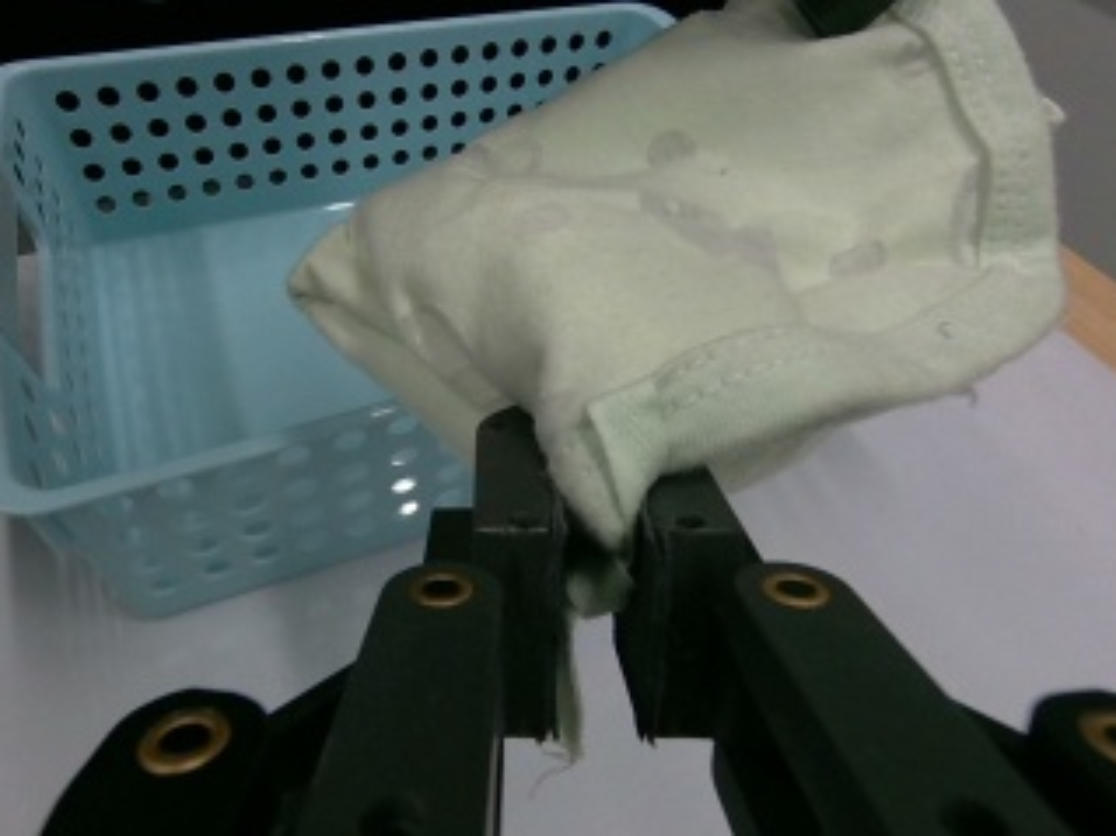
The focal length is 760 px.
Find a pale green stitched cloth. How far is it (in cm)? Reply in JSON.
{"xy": [715, 264], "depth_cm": 9.9}
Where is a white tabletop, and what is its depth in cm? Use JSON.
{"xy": [998, 578], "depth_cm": 27.0}
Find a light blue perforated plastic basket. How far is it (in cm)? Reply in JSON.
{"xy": [204, 229], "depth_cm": 35.5}
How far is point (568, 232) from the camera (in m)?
0.098
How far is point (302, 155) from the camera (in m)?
0.349
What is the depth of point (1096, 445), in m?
0.313
